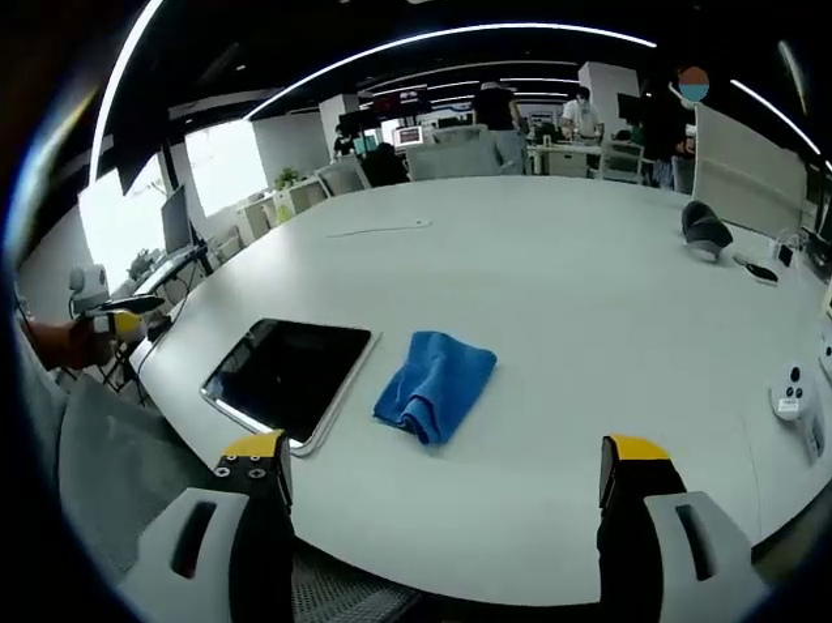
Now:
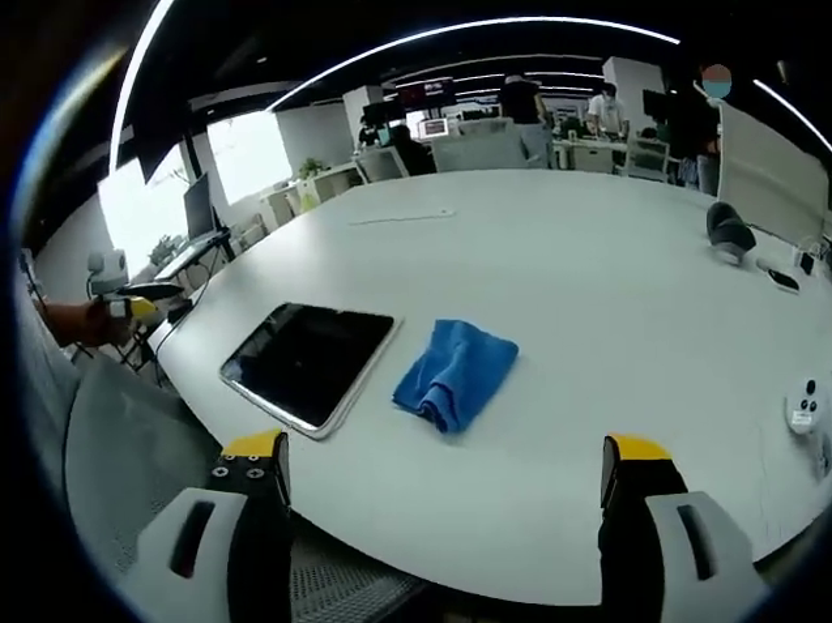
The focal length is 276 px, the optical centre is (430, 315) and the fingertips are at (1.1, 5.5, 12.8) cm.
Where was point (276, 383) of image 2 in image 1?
[257, 399]
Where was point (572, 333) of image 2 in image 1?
[550, 339]
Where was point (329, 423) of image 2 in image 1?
[313, 439]
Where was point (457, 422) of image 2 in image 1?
[439, 434]
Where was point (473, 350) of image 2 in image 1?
[451, 362]
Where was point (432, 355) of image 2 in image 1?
[411, 369]
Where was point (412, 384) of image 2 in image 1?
[391, 398]
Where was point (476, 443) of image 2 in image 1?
[459, 454]
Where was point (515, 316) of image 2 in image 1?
[492, 324]
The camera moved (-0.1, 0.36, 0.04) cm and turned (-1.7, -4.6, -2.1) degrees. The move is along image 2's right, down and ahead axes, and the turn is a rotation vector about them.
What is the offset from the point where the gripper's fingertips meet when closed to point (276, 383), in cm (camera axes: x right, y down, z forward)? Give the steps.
Match in image 1: (257, 399)
Lens distortion: too large to triangulate
Depth: about 25.8 cm
Right of the camera: about -16.7 cm
Down from the camera: about 7.4 cm
From the fingertips = (right, down, depth) - fingertips = (-16.7, 7.4, 25.8) - (1.1, 5.5, 12.8) = (-17.8, 1.9, 13.0) cm
Between the fingers? no
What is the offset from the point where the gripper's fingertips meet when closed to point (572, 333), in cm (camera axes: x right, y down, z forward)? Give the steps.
Match in image 1: (550, 339)
Lens distortion: small
Corrected for the turn = (550, 339) rotated by (1.7, 4.6, 2.1) degrees = (576, 337)
Parallax in x = 576 - 572 = 4 px, too small to triangulate
Depth: about 24.7 cm
Right of the camera: about 14.0 cm
Down from the camera: about 1.8 cm
From the fingertips = (right, down, depth) - fingertips = (14.0, 1.8, 24.7) - (1.1, 5.5, 12.8) = (12.9, -3.7, 11.9) cm
Between the fingers? no
